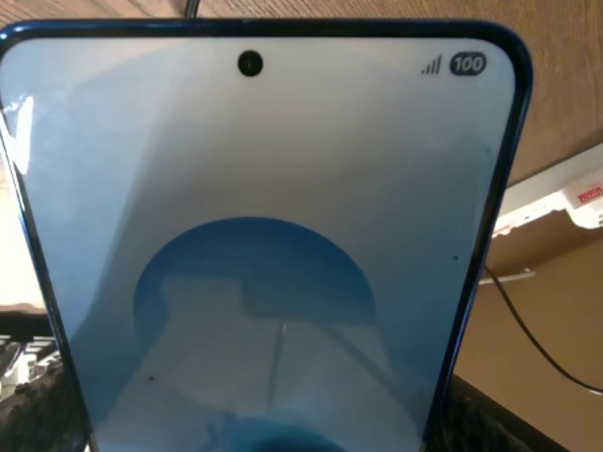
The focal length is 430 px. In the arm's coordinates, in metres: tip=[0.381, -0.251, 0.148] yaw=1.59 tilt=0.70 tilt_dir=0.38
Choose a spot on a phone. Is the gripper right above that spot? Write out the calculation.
Phone: at (257, 161)
Going straight down, the gripper lands at: (260, 392)
Error right in the picture ≈ 0.007 m
Error up in the picture ≈ 0.047 m
Picture right, in the arm's axes = (cos(yaw), sin(yaw)) = (cos(1.59), sin(1.59)) = (-0.019, 1.000)
Picture up, in the arm's axes = (-sin(yaw), cos(yaw)) = (-1.000, -0.019)
Move = error right × picture right + error up × picture up = 0.007 × (-0.019, 1.000) + 0.047 × (-1.000, -0.019) = (-0.047, 0.006) m
New position = tip + move = (0.381, -0.251) + (-0.047, 0.006) = (0.334, -0.245) m
Distance to move = √((-0.047)² + 0.006²) = 0.047 m
Lined up (within 0.02 m)? 0.047 ≥ 0.02, so no
